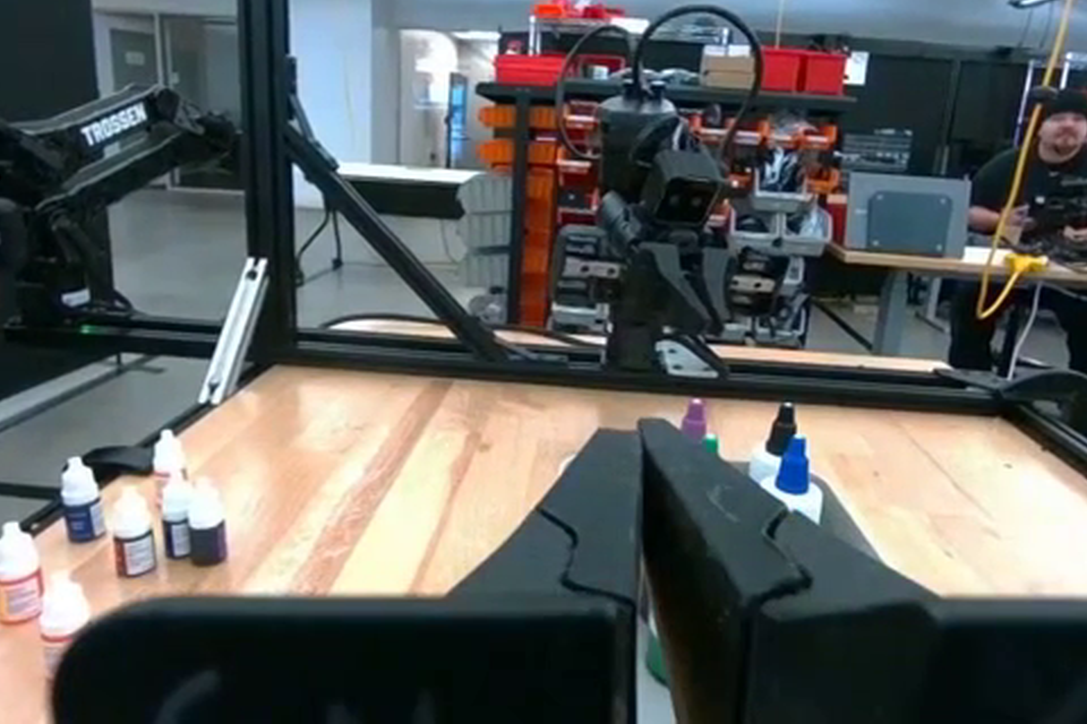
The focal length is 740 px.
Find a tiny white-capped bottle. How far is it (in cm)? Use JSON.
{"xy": [14, 550], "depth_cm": 34.8}
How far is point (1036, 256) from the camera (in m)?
2.14
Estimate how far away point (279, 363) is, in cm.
72.9
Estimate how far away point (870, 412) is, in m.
0.69
